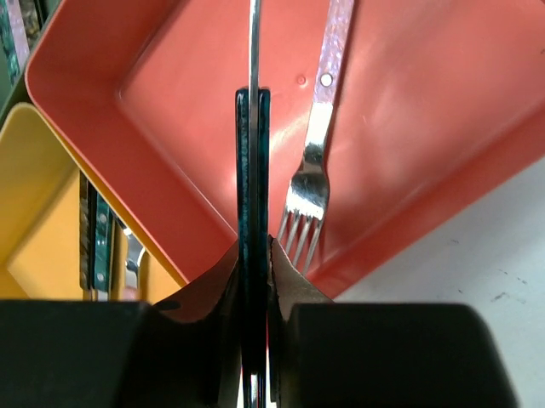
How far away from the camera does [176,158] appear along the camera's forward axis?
215 millimetres

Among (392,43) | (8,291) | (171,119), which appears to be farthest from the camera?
(8,291)

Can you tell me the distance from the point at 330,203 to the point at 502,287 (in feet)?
0.327

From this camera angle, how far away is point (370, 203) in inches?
7.20

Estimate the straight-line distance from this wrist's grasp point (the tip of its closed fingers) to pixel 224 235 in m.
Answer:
0.066

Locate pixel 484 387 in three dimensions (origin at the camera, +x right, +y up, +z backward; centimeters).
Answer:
(1.9, -1.6, -3.0)

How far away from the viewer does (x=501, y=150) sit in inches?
6.11

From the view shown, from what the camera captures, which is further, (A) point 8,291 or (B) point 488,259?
(A) point 8,291

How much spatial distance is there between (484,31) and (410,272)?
0.406ft

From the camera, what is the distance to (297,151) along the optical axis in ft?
0.620

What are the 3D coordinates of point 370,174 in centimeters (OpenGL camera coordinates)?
(5.2, 1.9, -18.0)

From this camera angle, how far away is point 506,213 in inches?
6.49

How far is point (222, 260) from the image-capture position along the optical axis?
11.5cm

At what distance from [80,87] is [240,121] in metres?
0.150

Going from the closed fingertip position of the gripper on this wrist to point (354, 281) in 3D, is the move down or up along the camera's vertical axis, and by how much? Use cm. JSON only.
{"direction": "down", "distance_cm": 2.0}

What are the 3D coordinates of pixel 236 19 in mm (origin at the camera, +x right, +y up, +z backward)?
(-20, 106, -185)

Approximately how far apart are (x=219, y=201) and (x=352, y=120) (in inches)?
3.70

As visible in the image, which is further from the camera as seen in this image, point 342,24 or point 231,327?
point 342,24

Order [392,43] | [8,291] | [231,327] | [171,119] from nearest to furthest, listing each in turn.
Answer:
[231,327], [392,43], [171,119], [8,291]

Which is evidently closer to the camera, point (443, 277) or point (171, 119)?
point (443, 277)

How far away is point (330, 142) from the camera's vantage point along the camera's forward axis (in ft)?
0.598

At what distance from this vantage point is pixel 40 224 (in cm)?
26.8

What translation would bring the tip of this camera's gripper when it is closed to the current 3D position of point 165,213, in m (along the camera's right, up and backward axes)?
(-0.053, 0.014, -0.034)

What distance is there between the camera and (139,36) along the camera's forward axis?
0.194 metres

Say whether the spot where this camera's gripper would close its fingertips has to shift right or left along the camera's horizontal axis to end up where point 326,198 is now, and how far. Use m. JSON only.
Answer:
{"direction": "right", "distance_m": 0.036}

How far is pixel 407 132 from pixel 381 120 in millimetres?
14

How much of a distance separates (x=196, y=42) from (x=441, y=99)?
0.139m
